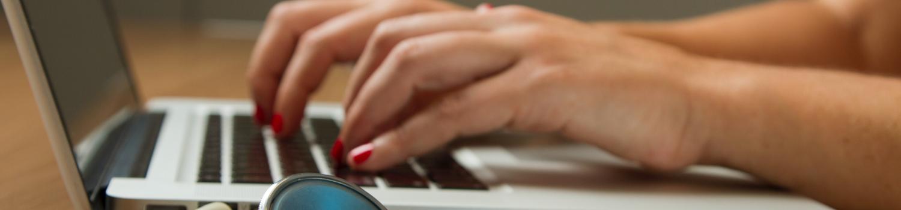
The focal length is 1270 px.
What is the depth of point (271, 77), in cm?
66.0
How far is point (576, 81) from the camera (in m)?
0.502
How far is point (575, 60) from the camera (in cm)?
51.3
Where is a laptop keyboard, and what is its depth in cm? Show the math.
Pixel: (306, 161)
Edges: (203, 148), (486, 188)
Apparent size = √((486 - 203)² + (188 - 148)²) = 286 px
True size ≈ 11.5 cm
Depth = focal length · true size / apparent size = 1270 · 11.5 / 286 = 51.1 cm
